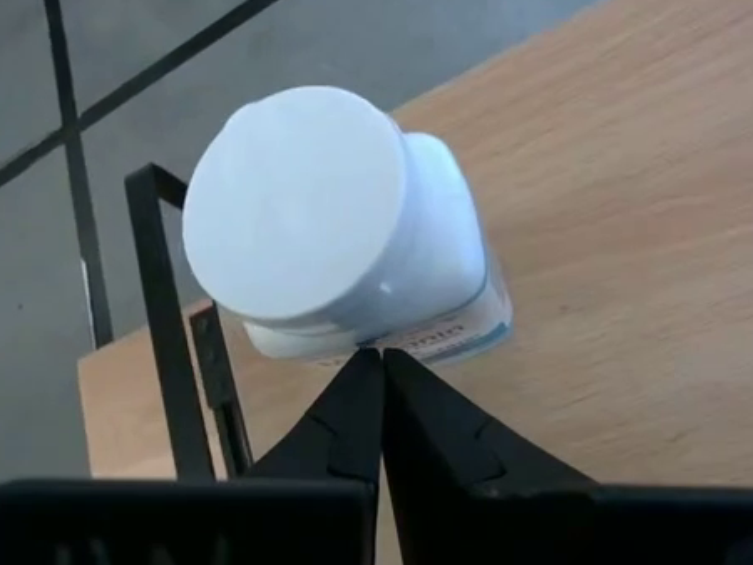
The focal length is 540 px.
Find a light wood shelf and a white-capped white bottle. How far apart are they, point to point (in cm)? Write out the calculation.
Light wood shelf: pixel (661, 229), depth ≈ 13.0 cm
White-capped white bottle: pixel (343, 226), depth ≈ 7.5 cm
Offset in the image plane ≈ 7.8 cm
Depth offset = 13.0 - 7.5 = 5.5 cm
Straight-line distance = sqrt(offset in the image plane^2 + depth offset^2) = sqrt(7.8^2 + 5.5^2) = 9.5 cm
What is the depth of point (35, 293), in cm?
138.0
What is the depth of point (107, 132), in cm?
145.7
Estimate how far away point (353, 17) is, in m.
1.242
